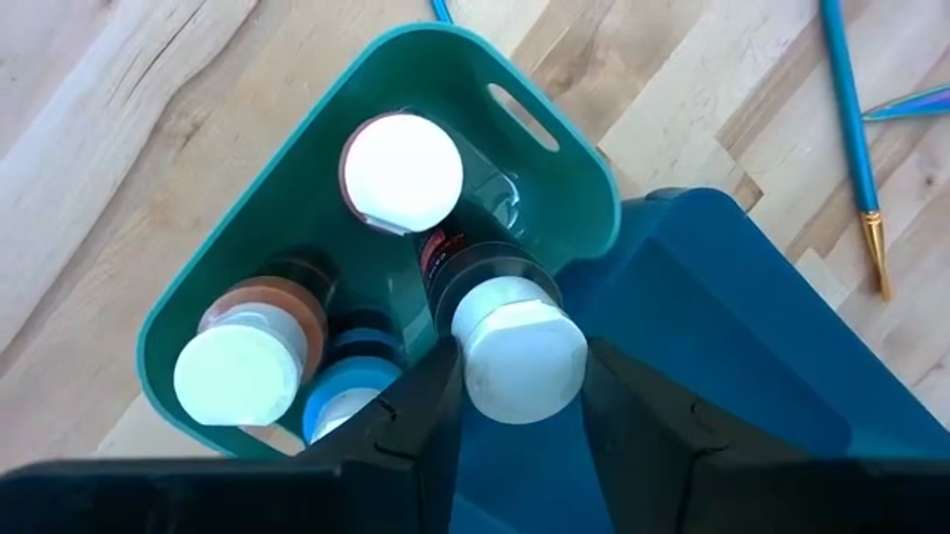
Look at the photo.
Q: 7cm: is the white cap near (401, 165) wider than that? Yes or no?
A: No
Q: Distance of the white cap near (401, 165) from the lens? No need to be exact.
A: 11cm
